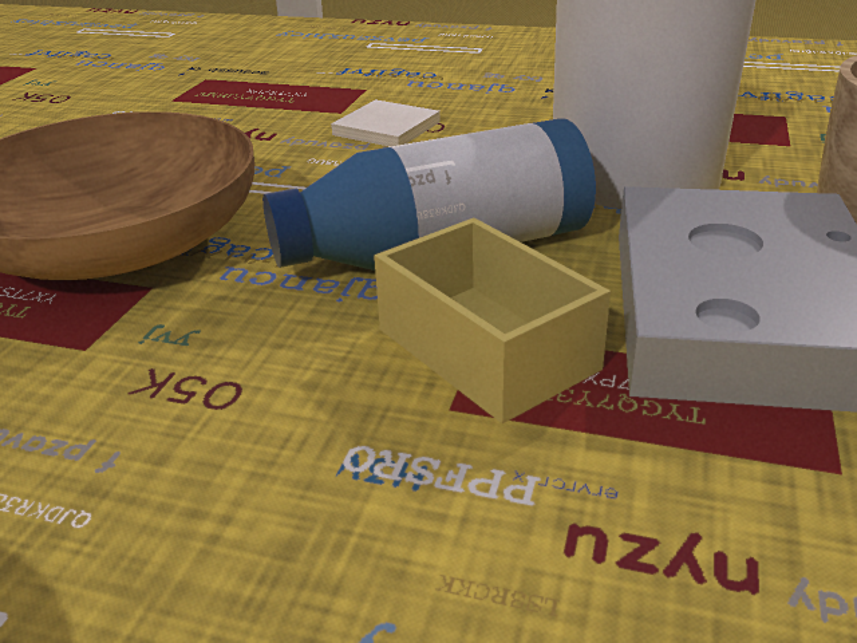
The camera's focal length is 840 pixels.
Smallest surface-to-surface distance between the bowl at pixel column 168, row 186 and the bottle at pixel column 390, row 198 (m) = 0.014
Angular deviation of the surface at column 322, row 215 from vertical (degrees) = 33
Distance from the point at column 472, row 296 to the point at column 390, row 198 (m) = 0.050
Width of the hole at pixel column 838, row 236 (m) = 0.009
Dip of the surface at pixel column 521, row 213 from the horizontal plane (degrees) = 87
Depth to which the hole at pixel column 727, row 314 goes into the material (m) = 0.004
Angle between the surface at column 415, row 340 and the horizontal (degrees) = 90
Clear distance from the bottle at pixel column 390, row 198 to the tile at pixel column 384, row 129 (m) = 0.097
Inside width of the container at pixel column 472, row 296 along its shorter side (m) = 0.040
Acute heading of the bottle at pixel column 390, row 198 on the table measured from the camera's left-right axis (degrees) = 20
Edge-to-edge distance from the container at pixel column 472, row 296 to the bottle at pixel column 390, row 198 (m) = 0.011
